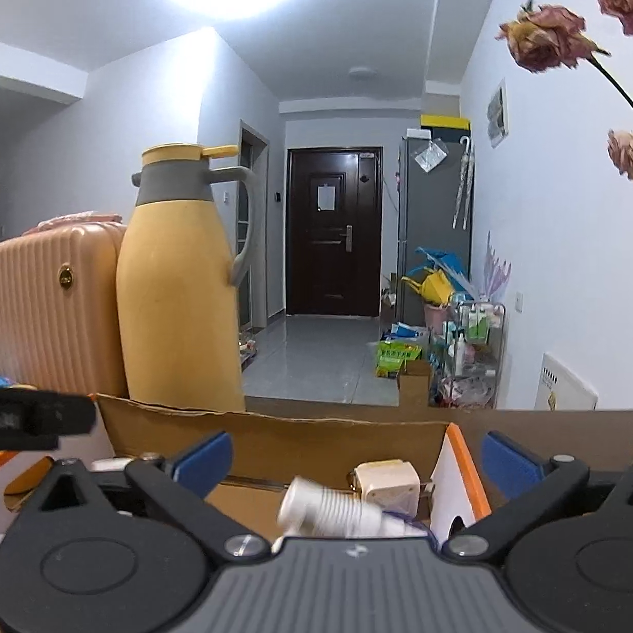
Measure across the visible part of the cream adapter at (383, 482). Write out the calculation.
Physical size: about 4.9 cm
Endpoints: (352, 475), (420, 491)
Size in pixels = sqrt((420 - 352)^2 + (491 - 475)^2) = 70 px
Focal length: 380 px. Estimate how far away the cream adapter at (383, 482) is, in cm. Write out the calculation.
Depth = focal length * physical size / size in pixels = 380 * 4.9 / 70 = 26.6 cm
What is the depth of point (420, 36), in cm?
230.6
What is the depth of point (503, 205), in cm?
186.7
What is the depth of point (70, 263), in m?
0.325
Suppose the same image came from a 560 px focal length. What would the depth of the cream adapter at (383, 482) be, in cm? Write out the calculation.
Depth = focal length * physical size / size in pixels = 560 * 4.9 / 70 = 39.2 cm
